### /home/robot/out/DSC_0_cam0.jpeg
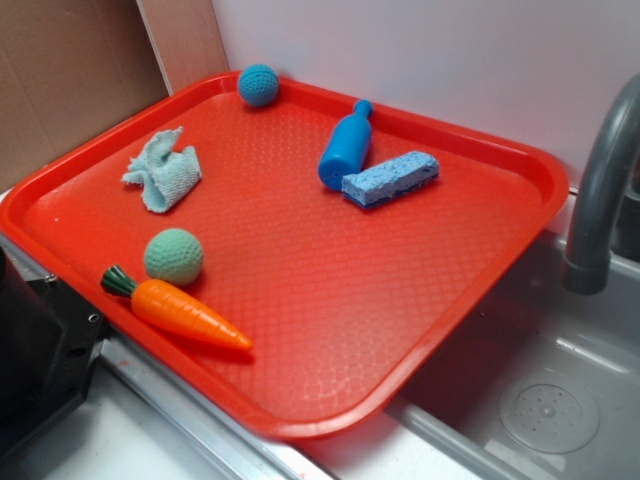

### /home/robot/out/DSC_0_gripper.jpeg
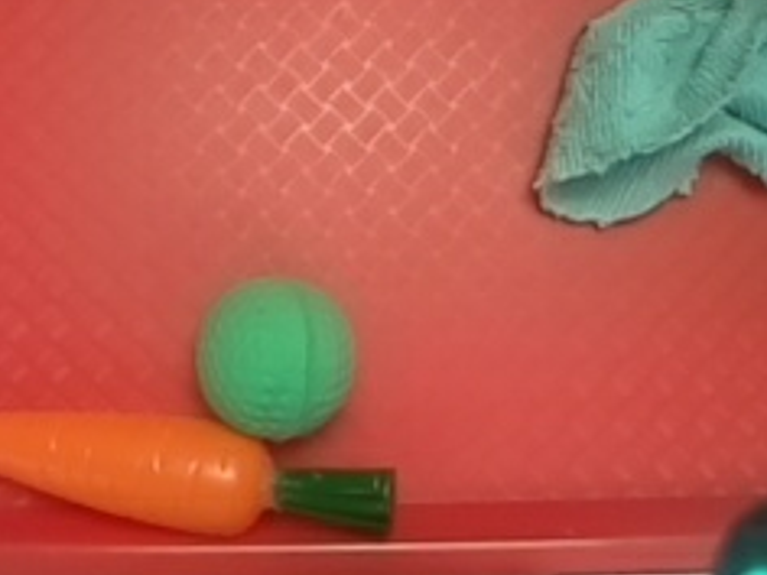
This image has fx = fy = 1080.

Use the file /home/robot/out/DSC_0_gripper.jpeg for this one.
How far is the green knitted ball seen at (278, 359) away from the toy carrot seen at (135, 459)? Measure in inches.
1.8

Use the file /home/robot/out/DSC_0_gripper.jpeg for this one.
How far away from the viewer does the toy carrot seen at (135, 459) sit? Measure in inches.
10.7

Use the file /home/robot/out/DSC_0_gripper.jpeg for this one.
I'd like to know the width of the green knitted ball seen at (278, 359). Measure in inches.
1.6

